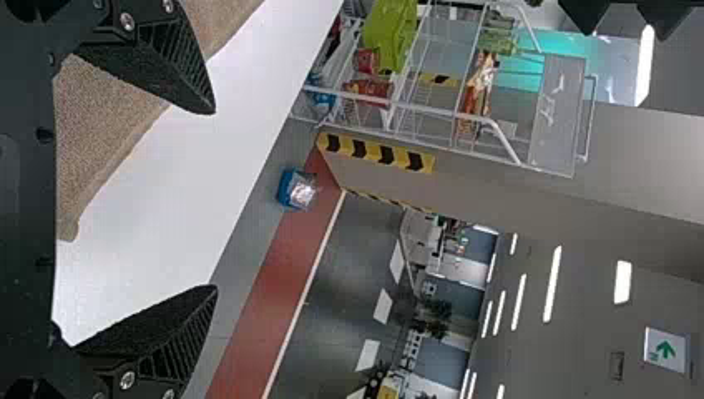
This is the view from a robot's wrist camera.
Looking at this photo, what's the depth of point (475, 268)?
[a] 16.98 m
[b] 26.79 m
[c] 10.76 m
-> [c] 10.76 m
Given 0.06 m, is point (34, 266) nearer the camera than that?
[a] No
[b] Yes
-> [a] No
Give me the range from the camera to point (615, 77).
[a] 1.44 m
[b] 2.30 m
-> [b] 2.30 m
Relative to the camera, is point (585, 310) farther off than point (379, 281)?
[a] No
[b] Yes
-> [a] No
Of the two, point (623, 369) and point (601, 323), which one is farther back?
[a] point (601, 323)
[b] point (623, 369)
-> [a] point (601, 323)
